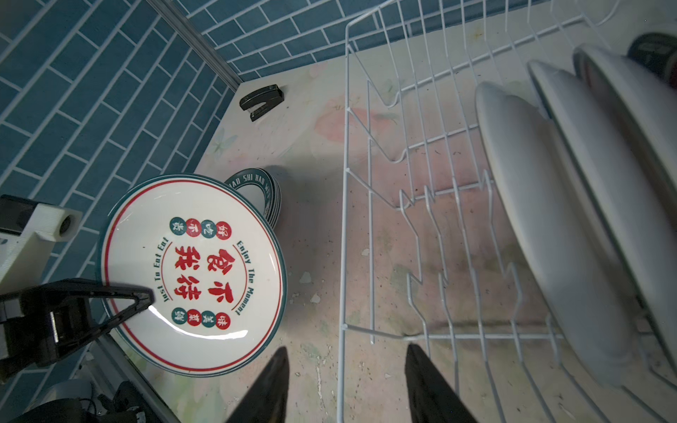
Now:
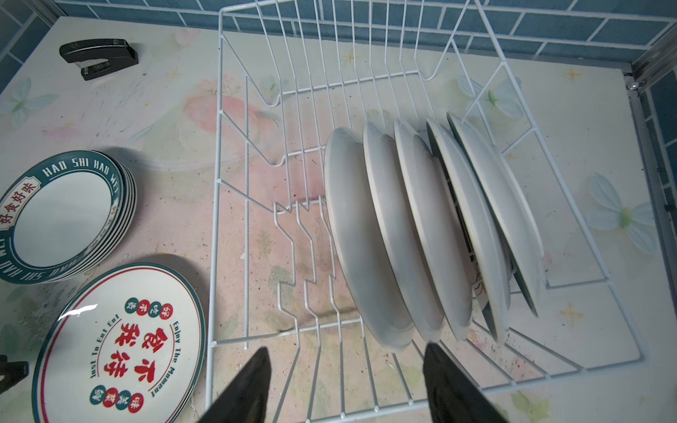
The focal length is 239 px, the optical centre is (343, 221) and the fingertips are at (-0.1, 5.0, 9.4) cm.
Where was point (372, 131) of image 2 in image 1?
[544, 68]
